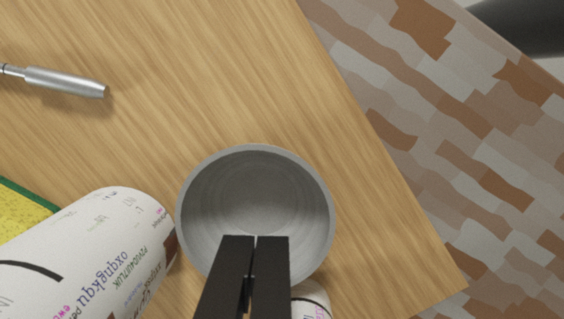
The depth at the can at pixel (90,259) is 13.2 centimetres.
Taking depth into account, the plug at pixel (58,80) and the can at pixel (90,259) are 10.0 centimetres apart.
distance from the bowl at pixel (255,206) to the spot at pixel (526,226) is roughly 16.3 centimetres
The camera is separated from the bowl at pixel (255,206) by 19.9 centimetres.
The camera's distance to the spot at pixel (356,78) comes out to 18.5 centimetres.
